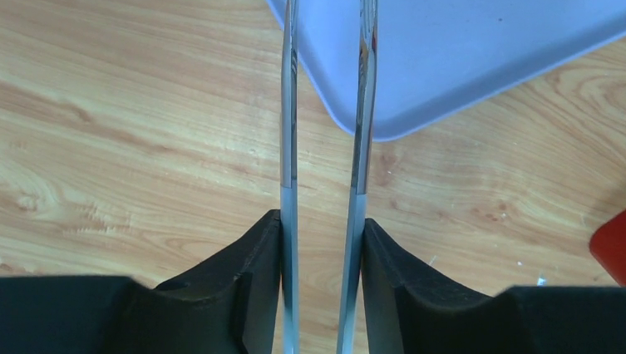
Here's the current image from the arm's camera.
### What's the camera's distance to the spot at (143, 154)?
about 0.258 metres

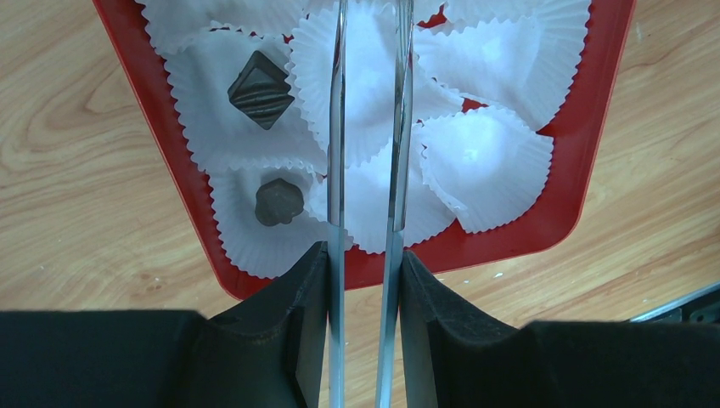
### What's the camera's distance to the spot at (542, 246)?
about 0.194 metres

